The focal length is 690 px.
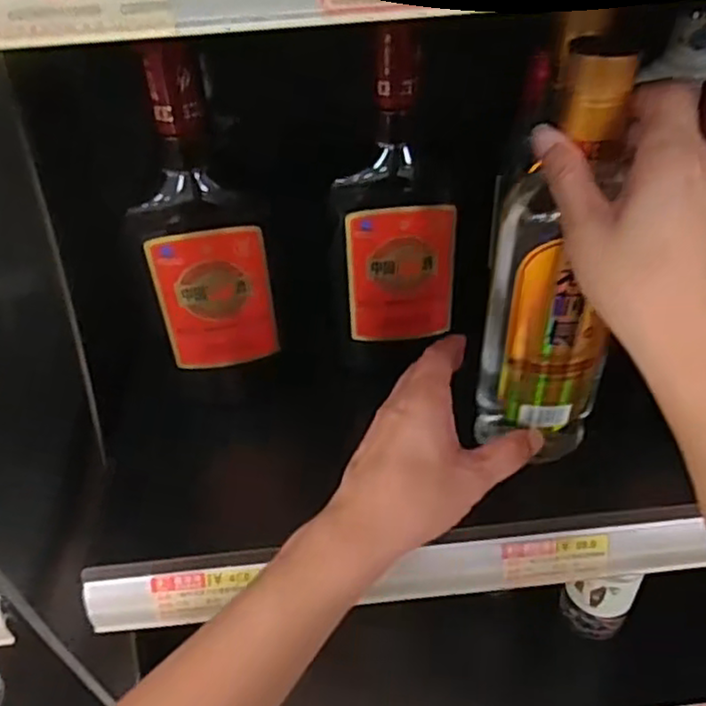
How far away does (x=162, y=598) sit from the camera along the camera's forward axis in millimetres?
395

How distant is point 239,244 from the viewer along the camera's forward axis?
1.397 ft

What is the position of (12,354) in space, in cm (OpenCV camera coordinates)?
(-22.7, 0.1, 45.9)

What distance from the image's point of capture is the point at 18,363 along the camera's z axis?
1.513 feet

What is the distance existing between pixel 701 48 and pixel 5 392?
508mm

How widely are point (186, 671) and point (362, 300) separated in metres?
0.261

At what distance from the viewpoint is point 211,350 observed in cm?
47.3

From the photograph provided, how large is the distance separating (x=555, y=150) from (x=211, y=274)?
219mm

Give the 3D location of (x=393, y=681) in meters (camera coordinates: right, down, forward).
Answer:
(0.047, 0.381, 0.797)

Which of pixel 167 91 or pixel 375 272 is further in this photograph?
pixel 375 272

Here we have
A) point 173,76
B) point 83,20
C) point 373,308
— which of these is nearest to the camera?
point 83,20

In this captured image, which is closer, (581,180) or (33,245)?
(581,180)

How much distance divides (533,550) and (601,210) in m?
0.208

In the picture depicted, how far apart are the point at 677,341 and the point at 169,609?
0.305m

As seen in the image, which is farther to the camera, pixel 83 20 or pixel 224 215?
pixel 224 215

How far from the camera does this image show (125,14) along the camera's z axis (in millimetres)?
194

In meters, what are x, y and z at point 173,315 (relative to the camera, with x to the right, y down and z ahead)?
(-0.117, -0.025, 0.449)

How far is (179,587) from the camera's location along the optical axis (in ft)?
1.298

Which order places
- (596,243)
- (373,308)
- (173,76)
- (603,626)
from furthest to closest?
(603,626)
(373,308)
(173,76)
(596,243)

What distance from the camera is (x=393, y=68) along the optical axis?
15.47 inches

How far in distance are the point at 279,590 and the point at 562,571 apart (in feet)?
0.607

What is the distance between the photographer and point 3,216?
46.7cm

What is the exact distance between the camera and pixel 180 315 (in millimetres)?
450
